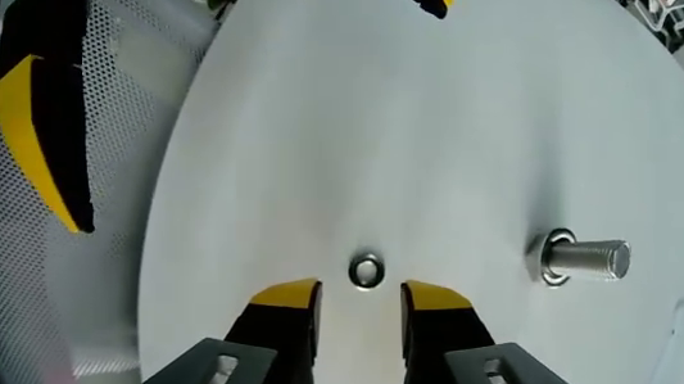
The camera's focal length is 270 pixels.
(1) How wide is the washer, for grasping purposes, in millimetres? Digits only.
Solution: 19
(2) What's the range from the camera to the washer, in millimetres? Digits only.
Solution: 135
